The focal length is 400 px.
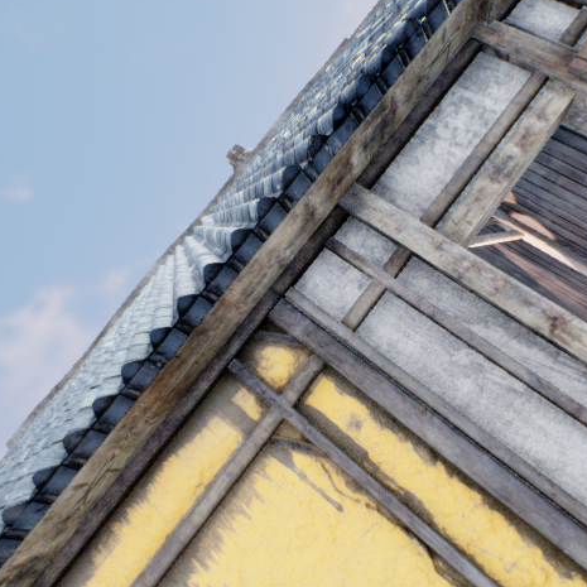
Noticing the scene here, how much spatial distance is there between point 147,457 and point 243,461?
0.57 m

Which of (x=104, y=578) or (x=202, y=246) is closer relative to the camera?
(x=104, y=578)

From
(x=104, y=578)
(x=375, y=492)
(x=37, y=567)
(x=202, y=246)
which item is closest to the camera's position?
(x=375, y=492)

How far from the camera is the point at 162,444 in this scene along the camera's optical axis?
234 centimetres

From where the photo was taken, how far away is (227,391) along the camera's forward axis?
237cm

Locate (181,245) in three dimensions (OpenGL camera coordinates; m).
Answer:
(-1.61, 0.70, -6.18)

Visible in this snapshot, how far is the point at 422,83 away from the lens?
2.24 metres

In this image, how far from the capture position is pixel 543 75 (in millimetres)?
2315

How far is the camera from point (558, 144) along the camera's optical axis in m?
3.53

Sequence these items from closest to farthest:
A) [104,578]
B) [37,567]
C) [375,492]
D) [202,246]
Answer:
[375,492]
[37,567]
[104,578]
[202,246]

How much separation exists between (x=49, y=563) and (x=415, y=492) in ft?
6.70

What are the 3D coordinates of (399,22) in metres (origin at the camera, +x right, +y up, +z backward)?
(0.58, 1.47, -2.19)

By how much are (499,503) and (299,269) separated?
1597 millimetres

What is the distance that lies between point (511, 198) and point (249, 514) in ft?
14.7

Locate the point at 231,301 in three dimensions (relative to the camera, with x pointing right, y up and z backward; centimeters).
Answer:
(-30, -4, -205)

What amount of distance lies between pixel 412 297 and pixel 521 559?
135 centimetres

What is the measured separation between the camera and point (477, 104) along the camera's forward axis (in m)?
2.42

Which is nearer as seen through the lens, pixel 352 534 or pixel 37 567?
pixel 352 534

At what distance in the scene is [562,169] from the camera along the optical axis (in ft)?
12.3

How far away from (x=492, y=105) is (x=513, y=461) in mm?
2048

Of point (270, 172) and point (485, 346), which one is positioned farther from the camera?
point (270, 172)

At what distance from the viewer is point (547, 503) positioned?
173 centimetres

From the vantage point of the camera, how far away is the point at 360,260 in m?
2.32
